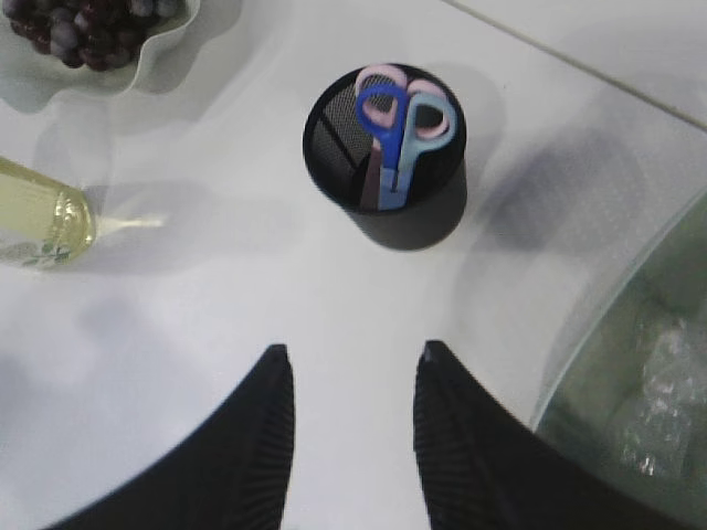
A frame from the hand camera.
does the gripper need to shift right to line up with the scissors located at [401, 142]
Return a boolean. true
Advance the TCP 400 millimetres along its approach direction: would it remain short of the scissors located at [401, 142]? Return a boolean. false
